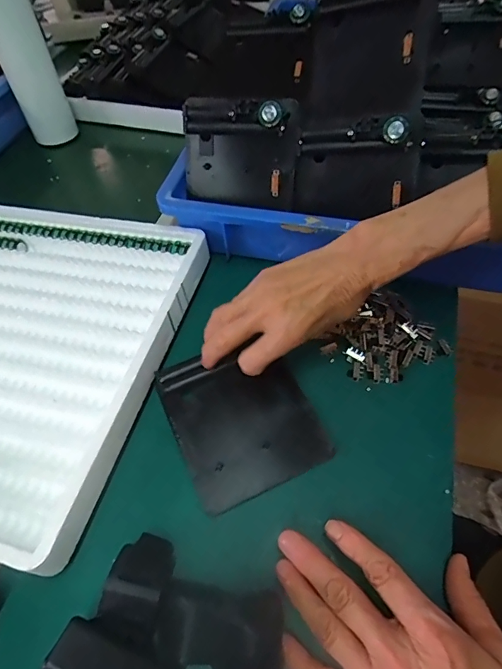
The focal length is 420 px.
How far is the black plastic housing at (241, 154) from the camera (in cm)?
40.4
